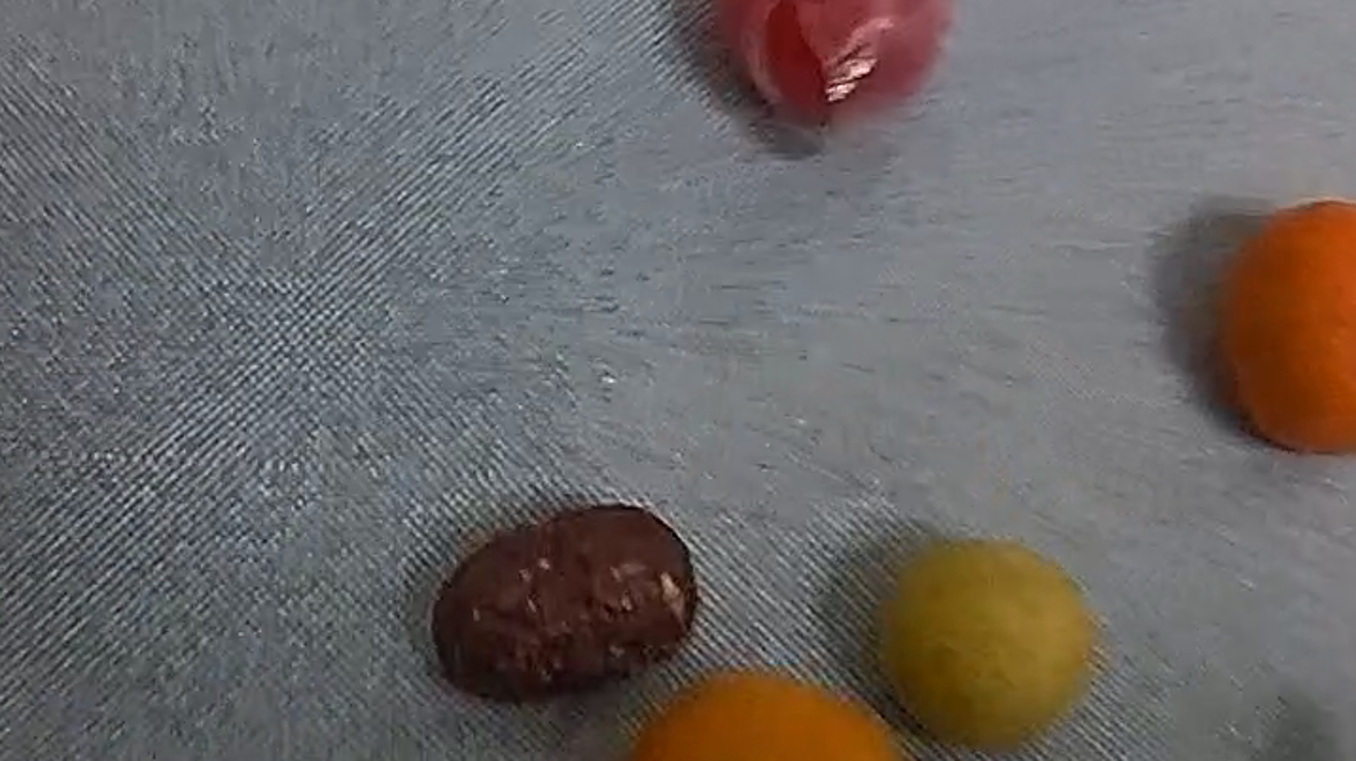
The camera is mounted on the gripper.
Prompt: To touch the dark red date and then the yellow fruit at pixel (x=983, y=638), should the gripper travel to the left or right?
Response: Right.

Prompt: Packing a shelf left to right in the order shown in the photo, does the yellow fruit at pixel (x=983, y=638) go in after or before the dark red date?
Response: After.

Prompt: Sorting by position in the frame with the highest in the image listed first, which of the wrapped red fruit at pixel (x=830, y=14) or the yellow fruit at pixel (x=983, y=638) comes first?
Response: The wrapped red fruit.

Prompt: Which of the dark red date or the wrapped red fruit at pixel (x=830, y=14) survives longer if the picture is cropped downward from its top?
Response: The dark red date.

